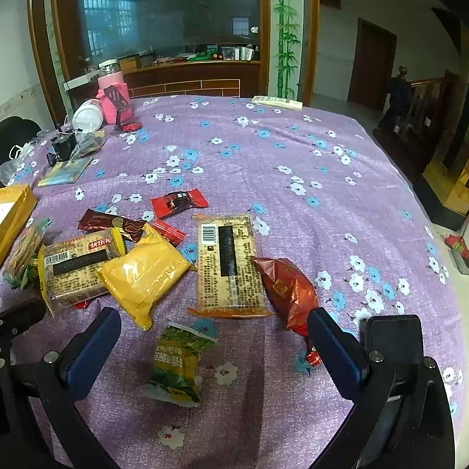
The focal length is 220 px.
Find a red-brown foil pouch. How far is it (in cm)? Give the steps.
Pixel: (289, 289)
Edge pixels: (270, 302), (308, 278)
Size in the image = sqrt((308 - 270)**2 + (302 - 278)**2) = 45 px
Real size ~ 3.8 cm
Distance from the camera = focal length * real size / size in the image = 220 * 3.8 / 45 = 18.6 cm
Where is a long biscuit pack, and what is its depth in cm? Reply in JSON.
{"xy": [229, 263], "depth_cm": 20.1}
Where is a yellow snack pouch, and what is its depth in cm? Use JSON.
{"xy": [145, 274], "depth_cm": 17.9}
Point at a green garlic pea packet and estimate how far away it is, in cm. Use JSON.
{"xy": [179, 364], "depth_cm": 13.8}
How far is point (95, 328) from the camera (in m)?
0.082
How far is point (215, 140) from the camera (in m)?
0.388
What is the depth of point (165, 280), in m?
0.185
